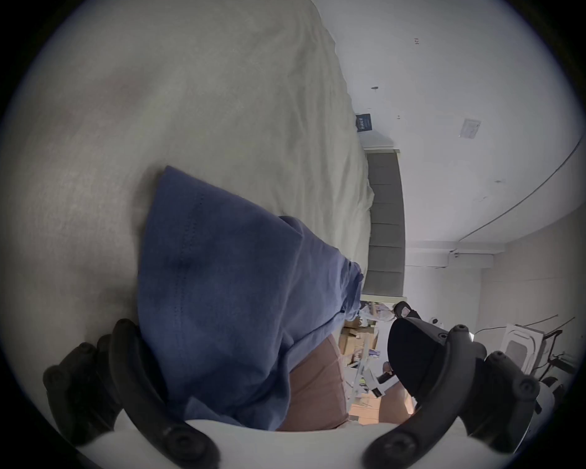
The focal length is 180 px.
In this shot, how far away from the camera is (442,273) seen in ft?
11.811

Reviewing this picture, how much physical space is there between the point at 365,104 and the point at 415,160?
0.821 metres

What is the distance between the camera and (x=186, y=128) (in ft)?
0.209

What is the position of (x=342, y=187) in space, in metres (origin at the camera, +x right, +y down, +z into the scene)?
(0.118, -0.112, 0.401)

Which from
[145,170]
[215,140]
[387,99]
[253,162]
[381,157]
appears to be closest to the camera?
[145,170]

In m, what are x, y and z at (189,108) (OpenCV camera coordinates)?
(-0.051, -0.062, 0.062)

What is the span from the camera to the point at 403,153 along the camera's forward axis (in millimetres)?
1301

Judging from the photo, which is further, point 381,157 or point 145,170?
point 381,157

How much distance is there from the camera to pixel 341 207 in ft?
1.336

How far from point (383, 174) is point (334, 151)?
110.8 centimetres

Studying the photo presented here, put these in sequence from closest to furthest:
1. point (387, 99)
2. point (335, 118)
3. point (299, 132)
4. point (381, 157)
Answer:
point (299, 132) → point (335, 118) → point (387, 99) → point (381, 157)

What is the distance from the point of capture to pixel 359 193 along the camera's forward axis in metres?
0.724

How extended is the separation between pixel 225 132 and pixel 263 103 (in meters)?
0.052

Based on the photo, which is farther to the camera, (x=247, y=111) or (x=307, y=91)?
(x=307, y=91)

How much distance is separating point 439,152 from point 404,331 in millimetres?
1824

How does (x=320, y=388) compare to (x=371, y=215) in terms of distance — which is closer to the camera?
(x=320, y=388)

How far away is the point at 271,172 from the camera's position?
13.2 centimetres

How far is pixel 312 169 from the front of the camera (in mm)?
213

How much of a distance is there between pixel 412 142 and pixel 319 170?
148.9cm

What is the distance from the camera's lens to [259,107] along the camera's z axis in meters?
0.108

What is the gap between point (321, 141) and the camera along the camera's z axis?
0.242m

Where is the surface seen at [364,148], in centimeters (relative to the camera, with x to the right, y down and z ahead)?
(61.2, -74.3, 131.9)

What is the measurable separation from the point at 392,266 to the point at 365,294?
26.0cm
